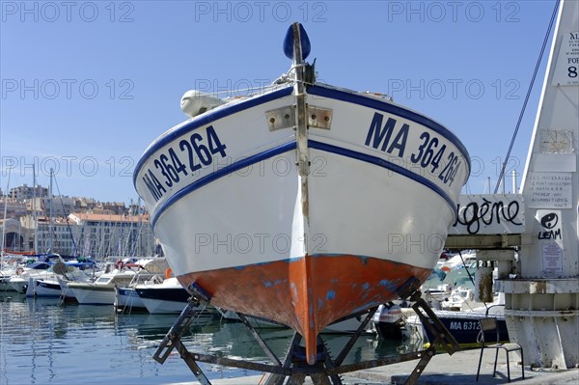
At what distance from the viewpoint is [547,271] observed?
9102 mm

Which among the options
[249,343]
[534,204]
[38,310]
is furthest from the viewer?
[38,310]

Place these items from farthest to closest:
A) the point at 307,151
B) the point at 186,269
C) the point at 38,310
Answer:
1. the point at 38,310
2. the point at 186,269
3. the point at 307,151

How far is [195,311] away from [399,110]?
3183 millimetres

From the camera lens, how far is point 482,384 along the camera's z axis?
26.2 feet

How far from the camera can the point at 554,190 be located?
30.2ft

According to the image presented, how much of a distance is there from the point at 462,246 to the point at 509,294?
3.05 feet

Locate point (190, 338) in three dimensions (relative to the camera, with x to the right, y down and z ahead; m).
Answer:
(-3.37, 4.97, 23.25)

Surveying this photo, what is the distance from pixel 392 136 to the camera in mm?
6254

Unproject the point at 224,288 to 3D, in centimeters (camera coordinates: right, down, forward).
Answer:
(-65, 97, 684)

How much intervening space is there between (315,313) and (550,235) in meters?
4.45

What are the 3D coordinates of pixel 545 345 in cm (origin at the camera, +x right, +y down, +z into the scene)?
(339, 203, 902)

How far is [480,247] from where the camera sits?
9.45 metres

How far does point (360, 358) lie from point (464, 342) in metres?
2.74

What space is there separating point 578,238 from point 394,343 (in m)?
11.7

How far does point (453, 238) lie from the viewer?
9.27 meters

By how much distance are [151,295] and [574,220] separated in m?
24.0

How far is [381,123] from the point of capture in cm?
619

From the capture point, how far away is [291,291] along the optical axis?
616 cm

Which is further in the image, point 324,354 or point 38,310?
point 38,310

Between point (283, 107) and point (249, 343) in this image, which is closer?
point (283, 107)

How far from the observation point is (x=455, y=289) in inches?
1018

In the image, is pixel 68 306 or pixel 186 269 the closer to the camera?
pixel 186 269
